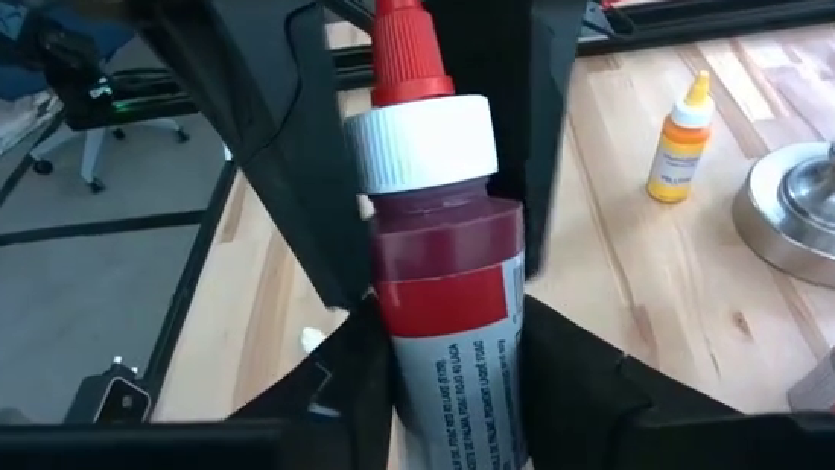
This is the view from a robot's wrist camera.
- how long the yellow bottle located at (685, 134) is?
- 112 mm
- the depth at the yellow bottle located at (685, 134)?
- 380 mm
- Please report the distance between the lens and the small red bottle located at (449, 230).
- 79 mm
